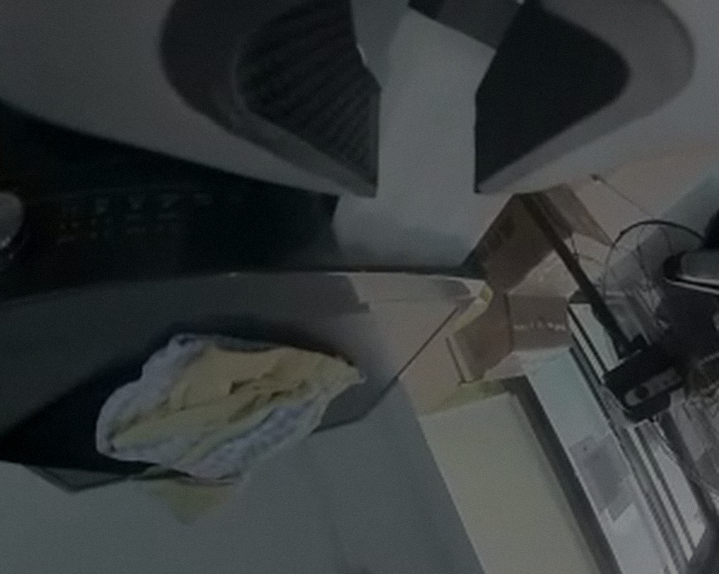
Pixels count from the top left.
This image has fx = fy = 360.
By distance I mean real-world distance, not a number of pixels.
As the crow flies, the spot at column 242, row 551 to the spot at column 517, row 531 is 1.261 metres.
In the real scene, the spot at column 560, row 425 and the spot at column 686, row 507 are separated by 1.507 metres, point to point.
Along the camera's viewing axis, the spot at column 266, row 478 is 0.844 metres out.
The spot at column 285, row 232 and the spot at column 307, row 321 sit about 0.099 metres from each other.
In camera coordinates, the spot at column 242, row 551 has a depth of 0.707 metres.
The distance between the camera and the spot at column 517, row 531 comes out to 1.292 metres.
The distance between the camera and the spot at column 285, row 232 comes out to 0.327 metres.
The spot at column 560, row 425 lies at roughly 1.786 metres from the camera.
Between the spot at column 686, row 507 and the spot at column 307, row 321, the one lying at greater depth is the spot at column 686, row 507.
